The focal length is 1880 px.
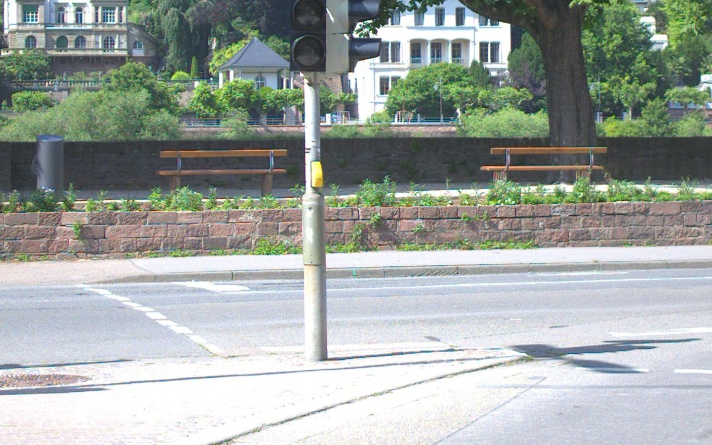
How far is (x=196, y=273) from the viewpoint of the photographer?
23.9 meters

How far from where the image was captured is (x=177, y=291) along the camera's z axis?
2140 cm

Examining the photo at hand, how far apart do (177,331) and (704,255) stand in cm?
1254

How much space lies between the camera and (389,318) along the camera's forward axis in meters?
17.7

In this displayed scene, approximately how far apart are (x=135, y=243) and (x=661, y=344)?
1236 cm

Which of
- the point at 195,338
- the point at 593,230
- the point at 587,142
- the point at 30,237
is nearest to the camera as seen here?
the point at 195,338

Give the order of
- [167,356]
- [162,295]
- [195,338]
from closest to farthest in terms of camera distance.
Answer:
[167,356] → [195,338] → [162,295]

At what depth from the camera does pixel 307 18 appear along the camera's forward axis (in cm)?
1323

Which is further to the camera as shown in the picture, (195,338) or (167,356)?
(195,338)

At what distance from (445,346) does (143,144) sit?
69.5 feet

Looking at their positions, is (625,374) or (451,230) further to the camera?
(451,230)

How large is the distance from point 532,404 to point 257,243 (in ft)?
50.4

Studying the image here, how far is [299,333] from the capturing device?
53.9ft

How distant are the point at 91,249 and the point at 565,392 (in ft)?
48.6

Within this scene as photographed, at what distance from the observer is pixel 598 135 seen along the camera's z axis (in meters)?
35.6

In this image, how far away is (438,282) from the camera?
73.7ft

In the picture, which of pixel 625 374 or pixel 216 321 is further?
pixel 216 321

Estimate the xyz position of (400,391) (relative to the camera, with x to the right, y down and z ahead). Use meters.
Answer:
(0.29, 1.09, 12.25)

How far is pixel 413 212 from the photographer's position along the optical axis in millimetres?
27614

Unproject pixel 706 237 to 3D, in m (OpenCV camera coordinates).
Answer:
(5.37, 0.22, 28.91)

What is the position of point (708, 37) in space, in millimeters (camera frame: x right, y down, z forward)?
(6144, -3204, 32755)

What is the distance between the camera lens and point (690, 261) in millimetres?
25843

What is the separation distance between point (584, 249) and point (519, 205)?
1185 mm
